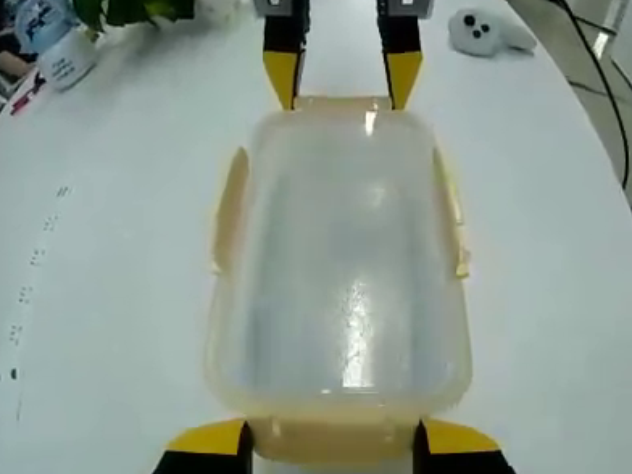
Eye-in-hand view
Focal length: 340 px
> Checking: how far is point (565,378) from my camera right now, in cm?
16.8 cm.
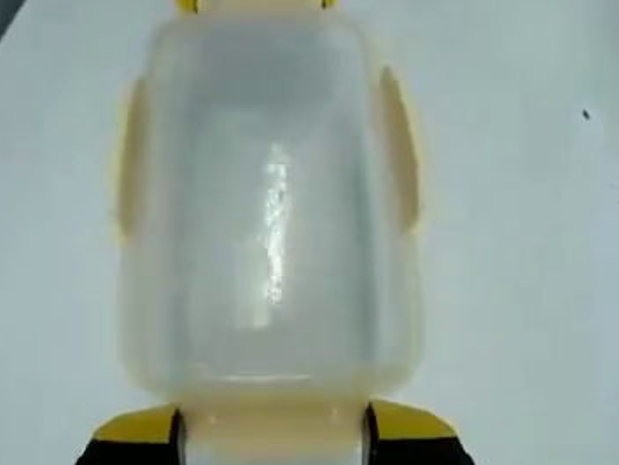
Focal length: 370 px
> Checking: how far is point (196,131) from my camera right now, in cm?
21.8 cm.
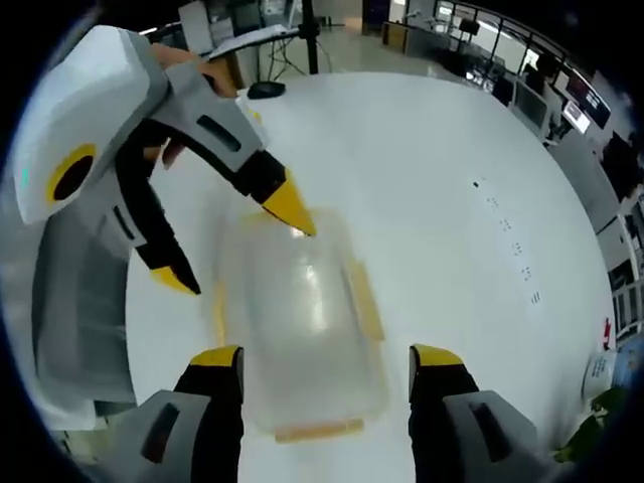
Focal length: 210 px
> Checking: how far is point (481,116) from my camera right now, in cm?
40.5 cm.
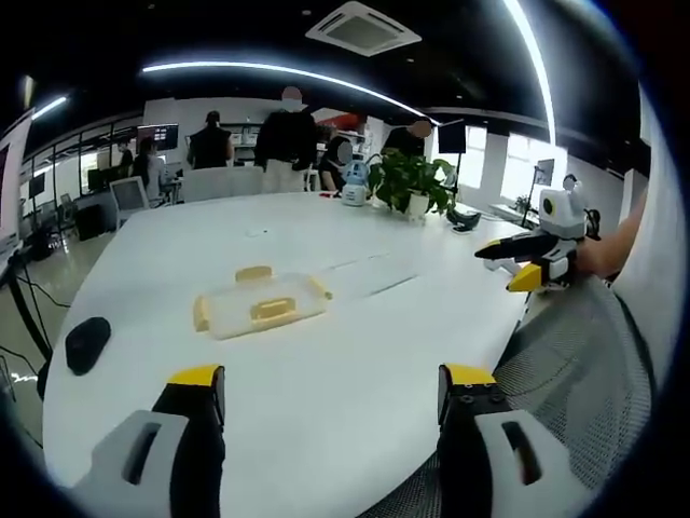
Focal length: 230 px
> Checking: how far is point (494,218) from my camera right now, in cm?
141.9 cm.
